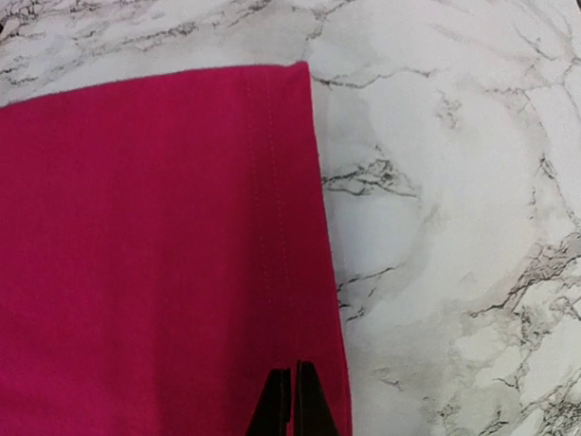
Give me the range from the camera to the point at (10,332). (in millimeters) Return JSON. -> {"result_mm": 94}
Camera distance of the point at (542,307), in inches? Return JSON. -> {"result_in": 4.6}
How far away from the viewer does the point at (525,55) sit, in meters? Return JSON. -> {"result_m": 0.126}
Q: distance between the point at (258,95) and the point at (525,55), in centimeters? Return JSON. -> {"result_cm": 14.2}
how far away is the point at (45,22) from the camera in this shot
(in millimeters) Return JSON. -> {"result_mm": 106}
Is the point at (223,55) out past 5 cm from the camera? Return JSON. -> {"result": true}
